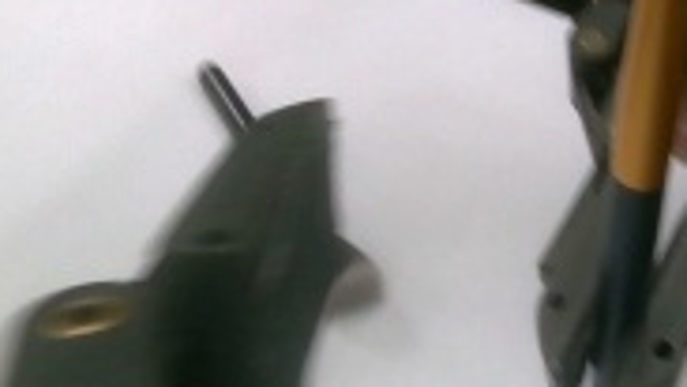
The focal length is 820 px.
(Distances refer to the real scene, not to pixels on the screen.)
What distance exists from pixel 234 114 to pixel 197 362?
0.296m

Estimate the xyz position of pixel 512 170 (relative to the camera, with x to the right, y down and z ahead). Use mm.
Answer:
(79, -10, 375)

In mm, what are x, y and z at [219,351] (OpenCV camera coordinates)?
(-11, 14, 77)

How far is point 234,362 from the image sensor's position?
0.252ft

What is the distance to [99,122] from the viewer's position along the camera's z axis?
364 millimetres

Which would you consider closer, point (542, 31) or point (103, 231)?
point (103, 231)

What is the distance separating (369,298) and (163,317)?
238 millimetres

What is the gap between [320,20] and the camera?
451 mm

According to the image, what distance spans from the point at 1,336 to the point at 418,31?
0.873ft

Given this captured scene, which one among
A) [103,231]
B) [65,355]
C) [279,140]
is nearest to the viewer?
[65,355]

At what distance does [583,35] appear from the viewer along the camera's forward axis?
0.166m

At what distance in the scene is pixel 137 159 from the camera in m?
0.350

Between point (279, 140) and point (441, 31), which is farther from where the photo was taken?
point (441, 31)

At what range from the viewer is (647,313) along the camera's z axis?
129 millimetres

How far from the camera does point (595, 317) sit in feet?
0.435

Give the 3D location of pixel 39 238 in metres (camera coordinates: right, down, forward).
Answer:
(-0.107, 0.015, 0.314)

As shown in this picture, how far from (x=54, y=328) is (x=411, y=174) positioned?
29.9 cm

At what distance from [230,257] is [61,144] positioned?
29.7 cm

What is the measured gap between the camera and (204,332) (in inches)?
3.00

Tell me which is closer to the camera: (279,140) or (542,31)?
(279,140)

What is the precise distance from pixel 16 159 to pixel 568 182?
0.770 feet

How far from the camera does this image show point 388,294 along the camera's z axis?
31.3cm

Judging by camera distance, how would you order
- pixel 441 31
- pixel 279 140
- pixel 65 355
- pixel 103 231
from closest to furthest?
pixel 65 355
pixel 279 140
pixel 103 231
pixel 441 31
